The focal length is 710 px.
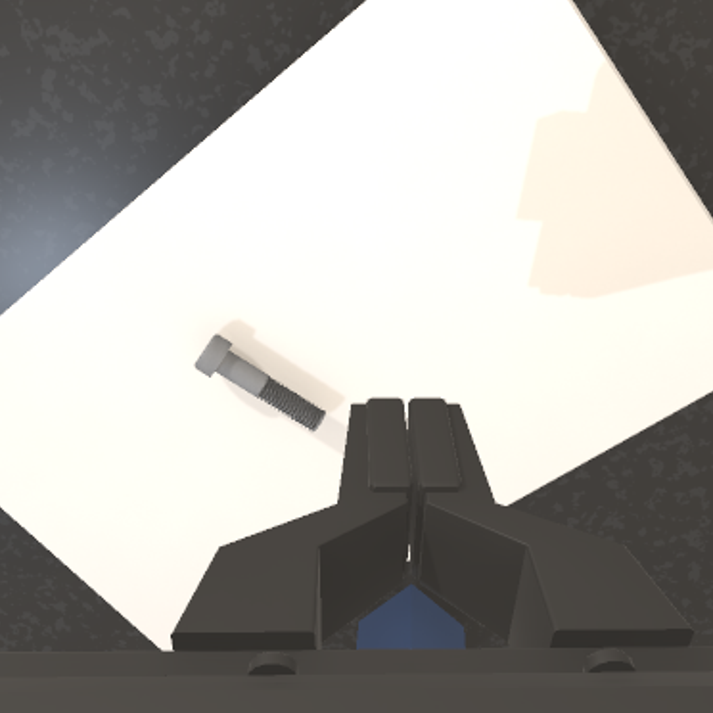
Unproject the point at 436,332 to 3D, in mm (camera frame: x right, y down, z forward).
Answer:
(18, -6, 162)

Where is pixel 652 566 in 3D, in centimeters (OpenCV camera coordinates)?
(10.1, 7.1, 24.6)

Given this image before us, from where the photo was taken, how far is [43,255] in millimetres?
212

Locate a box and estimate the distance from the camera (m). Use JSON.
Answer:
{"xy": [357, 276], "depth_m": 0.158}

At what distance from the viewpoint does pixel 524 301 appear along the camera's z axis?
6.18 inches

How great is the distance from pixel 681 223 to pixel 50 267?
174 millimetres

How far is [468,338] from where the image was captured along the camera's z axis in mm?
162

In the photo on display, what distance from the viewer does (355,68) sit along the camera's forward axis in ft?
0.450

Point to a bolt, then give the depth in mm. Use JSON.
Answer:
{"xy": [257, 382], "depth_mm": 164}

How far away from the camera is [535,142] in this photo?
0.141 m

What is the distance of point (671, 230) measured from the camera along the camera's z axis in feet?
0.482

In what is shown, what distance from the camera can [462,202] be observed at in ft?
0.485

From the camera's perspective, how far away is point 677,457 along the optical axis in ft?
0.740
